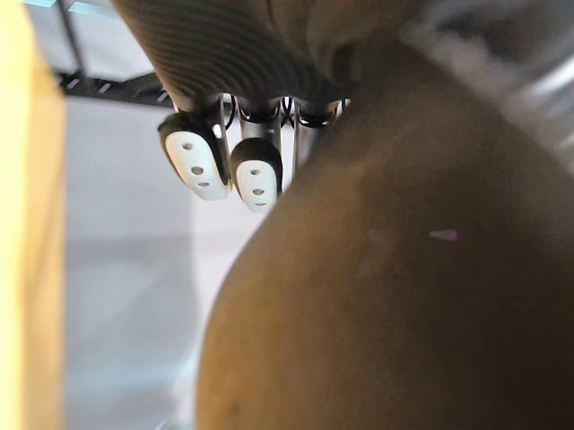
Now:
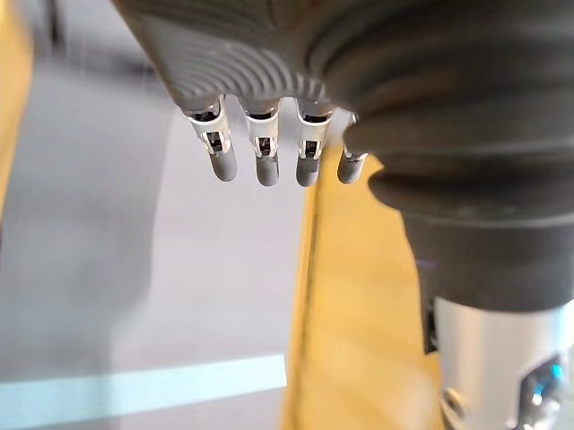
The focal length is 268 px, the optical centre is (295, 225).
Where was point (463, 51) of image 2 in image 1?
on the gripper
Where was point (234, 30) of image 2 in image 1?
on the gripper
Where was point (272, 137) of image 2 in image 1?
moved
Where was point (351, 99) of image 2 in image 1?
on the gripper
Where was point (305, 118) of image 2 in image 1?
on the gripper
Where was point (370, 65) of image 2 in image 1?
on the gripper
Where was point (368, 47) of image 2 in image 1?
on the gripper
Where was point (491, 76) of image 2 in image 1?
on the gripper
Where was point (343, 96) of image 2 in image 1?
on the gripper
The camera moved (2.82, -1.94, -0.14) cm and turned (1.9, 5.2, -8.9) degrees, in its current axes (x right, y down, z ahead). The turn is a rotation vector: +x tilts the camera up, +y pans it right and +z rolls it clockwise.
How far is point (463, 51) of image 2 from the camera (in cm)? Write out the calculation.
In image 1: it moves with the camera, so can't triangulate
Depth by eye ≈ 3.9 cm
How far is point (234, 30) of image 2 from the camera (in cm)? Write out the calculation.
In image 1: it moves with the camera, so can't triangulate
Depth by eye ≈ 5.2 cm
